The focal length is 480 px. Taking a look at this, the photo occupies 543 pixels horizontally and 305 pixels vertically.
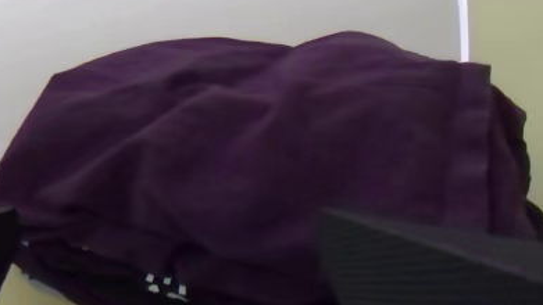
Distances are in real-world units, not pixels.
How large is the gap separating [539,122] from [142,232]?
85.4cm

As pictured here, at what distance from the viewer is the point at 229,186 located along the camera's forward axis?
0.193 m

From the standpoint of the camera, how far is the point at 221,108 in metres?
0.227

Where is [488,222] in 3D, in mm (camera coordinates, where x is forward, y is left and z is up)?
(162, -81, -27)

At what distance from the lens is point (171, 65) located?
0.948 feet

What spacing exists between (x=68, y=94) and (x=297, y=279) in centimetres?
18.8

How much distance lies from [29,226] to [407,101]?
0.686ft

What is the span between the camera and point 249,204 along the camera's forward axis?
0.186 metres

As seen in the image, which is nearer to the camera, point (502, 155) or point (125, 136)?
point (502, 155)

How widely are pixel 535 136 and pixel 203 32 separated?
66.3cm

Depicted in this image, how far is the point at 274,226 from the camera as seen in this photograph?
7.10 inches

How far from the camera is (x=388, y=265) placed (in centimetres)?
8.3

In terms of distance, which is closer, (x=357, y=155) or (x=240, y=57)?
(x=357, y=155)

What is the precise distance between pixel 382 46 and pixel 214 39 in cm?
13.6

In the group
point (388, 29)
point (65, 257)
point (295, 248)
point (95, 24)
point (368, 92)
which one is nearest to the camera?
point (295, 248)

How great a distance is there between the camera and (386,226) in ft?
0.283

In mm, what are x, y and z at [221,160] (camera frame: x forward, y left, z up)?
(203, 21, -3)

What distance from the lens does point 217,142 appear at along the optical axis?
0.696ft

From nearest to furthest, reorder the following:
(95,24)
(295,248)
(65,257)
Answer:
1. (295,248)
2. (65,257)
3. (95,24)

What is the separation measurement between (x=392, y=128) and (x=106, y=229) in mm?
141

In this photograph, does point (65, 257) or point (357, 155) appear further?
point (65, 257)

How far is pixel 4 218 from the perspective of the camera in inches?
3.43

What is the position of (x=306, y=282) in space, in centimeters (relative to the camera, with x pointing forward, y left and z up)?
(18.0, -1.5, -5.0)
